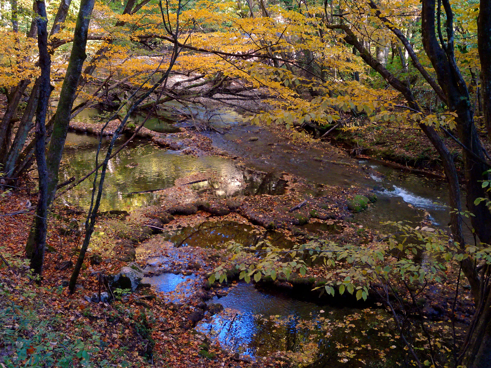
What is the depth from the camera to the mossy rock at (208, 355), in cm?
827.2
